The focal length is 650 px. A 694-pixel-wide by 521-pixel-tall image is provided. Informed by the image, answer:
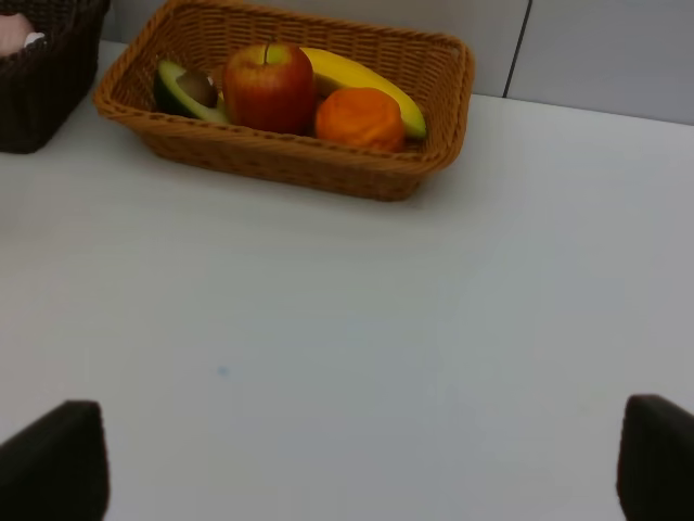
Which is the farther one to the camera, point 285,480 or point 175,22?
point 175,22

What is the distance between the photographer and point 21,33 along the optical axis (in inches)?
23.80

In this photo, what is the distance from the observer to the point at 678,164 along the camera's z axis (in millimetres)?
618

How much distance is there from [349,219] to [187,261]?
0.136m

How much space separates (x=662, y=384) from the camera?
450 mm

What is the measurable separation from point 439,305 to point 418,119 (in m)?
0.180

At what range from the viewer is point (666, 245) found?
543 millimetres

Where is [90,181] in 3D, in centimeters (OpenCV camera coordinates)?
(-21.5, -7.1, 55.8)

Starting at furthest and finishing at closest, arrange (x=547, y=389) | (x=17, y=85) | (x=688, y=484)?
1. (x=17, y=85)
2. (x=547, y=389)
3. (x=688, y=484)

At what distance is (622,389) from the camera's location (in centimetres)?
44.6

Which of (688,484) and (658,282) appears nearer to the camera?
(688,484)

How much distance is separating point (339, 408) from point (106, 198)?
10.77 inches

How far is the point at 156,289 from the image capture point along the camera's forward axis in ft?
1.582

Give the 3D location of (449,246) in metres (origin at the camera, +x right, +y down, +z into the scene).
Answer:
(0.085, -0.015, 0.529)

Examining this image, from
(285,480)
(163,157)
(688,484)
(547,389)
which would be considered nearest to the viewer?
(688,484)

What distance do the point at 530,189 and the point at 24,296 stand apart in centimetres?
42.0

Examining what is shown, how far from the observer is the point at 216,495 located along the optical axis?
38.1 centimetres

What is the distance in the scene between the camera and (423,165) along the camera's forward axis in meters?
0.495

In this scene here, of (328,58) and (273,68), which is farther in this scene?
(328,58)

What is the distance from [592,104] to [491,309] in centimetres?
29.9

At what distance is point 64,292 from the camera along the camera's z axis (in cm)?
47.6

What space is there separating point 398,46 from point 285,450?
39.3cm

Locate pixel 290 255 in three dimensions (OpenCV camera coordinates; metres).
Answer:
(-0.043, -0.008, 0.512)
